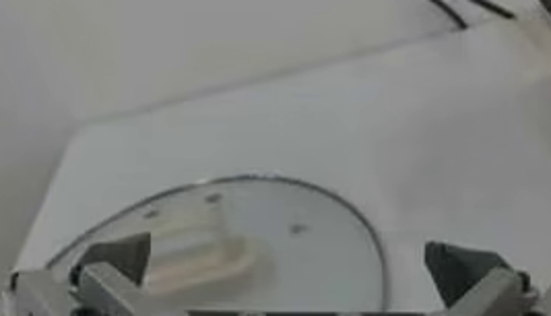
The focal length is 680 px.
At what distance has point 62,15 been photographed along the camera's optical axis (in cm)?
71.2

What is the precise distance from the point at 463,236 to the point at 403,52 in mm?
305

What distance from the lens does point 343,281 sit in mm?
456

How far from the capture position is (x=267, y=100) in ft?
2.348

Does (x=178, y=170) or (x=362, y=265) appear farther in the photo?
(x=178, y=170)

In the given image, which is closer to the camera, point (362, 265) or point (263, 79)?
point (362, 265)

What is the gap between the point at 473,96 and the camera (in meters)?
0.624

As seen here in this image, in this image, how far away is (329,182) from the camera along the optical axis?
0.565 meters

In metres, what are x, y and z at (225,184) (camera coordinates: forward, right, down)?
(0.589, -0.043, 0.022)

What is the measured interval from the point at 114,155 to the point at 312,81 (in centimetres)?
22.2

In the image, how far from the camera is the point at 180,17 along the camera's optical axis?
71.9 centimetres

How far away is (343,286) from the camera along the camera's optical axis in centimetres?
45.4

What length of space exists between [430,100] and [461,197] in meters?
0.148

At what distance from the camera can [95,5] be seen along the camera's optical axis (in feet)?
2.322

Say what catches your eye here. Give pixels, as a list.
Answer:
- glass lid [209,246]

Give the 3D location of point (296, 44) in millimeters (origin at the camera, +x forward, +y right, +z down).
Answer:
(743, 22, -126)

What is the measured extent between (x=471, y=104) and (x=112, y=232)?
0.331 metres

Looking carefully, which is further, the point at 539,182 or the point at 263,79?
the point at 263,79
